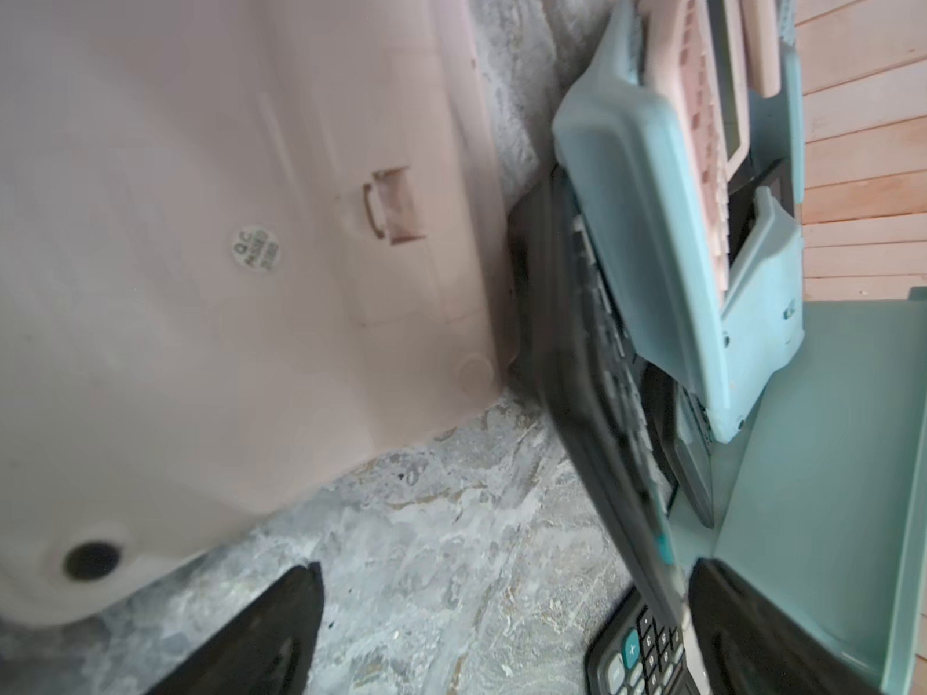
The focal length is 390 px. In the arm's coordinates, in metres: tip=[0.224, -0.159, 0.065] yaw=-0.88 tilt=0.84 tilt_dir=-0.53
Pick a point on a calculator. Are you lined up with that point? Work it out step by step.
Calculator: pixel (637, 653)
Spot straight below the gripper: (389, 490)
Error right in the image: about 0.166 m
Error up in the image: about -0.179 m
Image right, in the arm's axes = (cos(yaw), sin(yaw)) = (cos(-0.88), sin(-0.88)) = (0.637, -0.771)
Image up, in the arm's axes = (-sin(yaw), cos(yaw)) = (0.771, 0.637)
Move = error right * image right + error up * image up = 0.166 * (0.637, -0.771) + (-0.179) * (0.771, 0.637) = (-0.032, -0.242) m
New position = tip + move = (0.224, -0.159) + (-0.032, -0.242) = (0.192, -0.401) m
Distance to move = sqrt((-0.032)^2 + (-0.242)^2) = 0.244 m
Lined up (within 0.02 m)? 0.244 >= 0.02, so no
